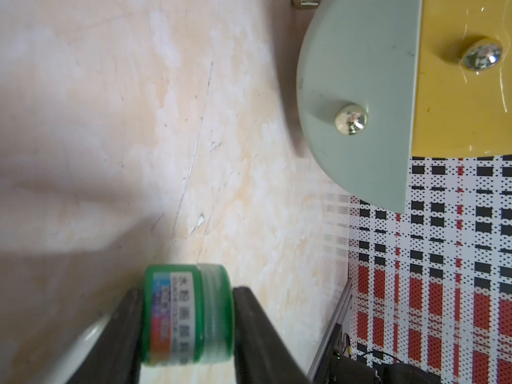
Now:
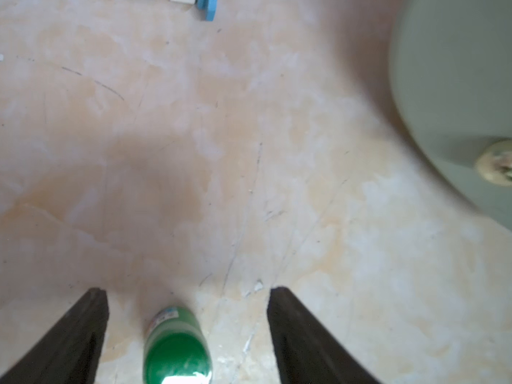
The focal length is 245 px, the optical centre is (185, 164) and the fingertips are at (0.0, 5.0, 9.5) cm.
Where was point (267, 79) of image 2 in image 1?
out of view
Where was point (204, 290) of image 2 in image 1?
[156, 234]
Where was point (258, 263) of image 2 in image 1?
[202, 196]
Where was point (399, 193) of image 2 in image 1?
[275, 136]
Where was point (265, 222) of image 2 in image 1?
[209, 152]
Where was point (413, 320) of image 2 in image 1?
[271, 229]
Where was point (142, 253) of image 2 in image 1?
[78, 193]
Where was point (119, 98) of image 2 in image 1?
out of view
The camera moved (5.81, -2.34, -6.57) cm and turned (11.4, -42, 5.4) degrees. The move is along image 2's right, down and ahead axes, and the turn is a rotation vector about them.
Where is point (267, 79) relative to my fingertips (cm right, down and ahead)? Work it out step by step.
Same point in image 1: out of view, so can't triangulate
Depth by eye: about 18.7 cm
Right of the camera: about 6.2 cm
Down from the camera: about -6.1 cm
From the fingertips = (right, down, depth) - fingertips = (6.2, -6.1, 18.7) - (0.0, 5.0, 9.5) = (6.2, -11.1, 9.2) cm
Between the fingers? no
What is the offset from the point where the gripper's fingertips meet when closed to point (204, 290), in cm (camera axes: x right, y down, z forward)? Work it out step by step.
Same point in image 1: (156, 234)
Lens distortion: small
Without the rotation = (156, 234) rotated by (-11.4, 42, -5.4) degrees = (380, 311)
Shift in x = 380 - 204 = 176 px
Pixels from centre = 380 - 185 = 195 px
Depth = (focal length * move right - pixels from centre * move ahead) / shift = (245 * 5.81 - 195 * (-6.57)) / 176 = (1423.45 - (-1281.15)) / 176 = 2704.6 / 176 = 15.4 cm
Right of the camera: about 1.2 cm
Down from the camera: about 7.4 cm
From the fingertips = (right, down, depth) - fingertips = (1.2, 7.4, 15.4) - (0.0, 5.0, 9.5) = (1.2, 2.4, 5.9) cm
Between the fingers? no
